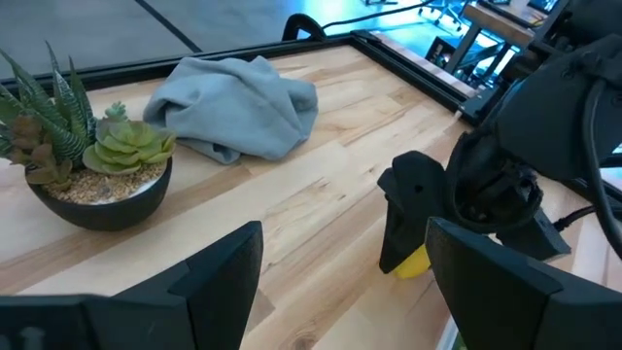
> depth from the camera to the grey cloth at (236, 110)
~37.3 cm.
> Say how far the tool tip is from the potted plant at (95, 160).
~22.6 cm.
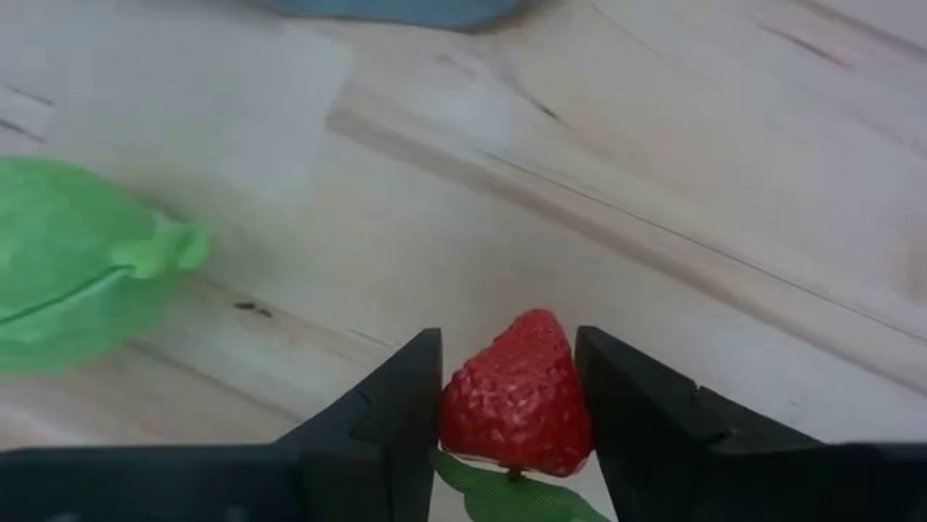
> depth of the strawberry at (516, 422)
~8.2 cm.
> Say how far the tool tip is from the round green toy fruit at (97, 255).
~8.8 cm.
